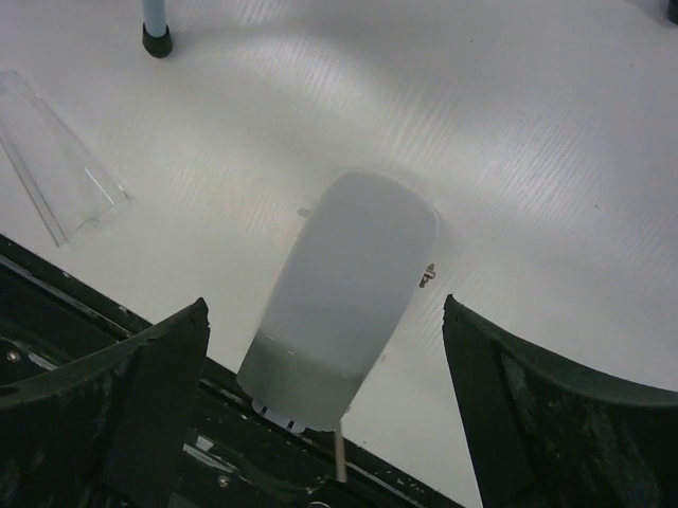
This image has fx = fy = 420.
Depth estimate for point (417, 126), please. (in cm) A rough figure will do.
It's 29 cm away.

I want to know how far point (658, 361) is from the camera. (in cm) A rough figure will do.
About 31 cm from the camera.

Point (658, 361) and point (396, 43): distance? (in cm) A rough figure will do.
That's roughly 30 cm.

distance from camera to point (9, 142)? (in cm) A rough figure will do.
I'd estimate 35 cm.

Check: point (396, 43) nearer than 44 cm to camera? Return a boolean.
true

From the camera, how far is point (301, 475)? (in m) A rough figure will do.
That's 0.39 m.

